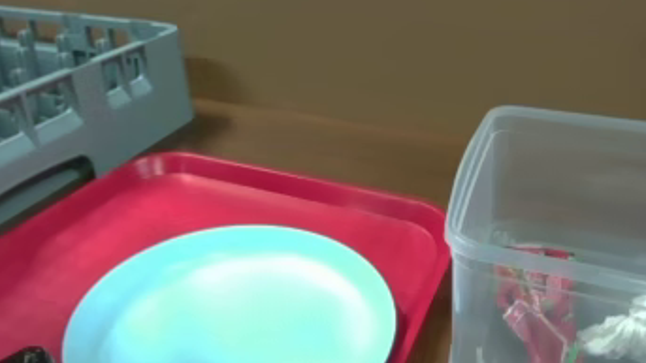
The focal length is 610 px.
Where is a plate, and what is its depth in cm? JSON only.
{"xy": [230, 333], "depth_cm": 36.1}
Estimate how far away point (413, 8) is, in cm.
59.4
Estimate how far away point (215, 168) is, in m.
0.538
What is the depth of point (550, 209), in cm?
43.7
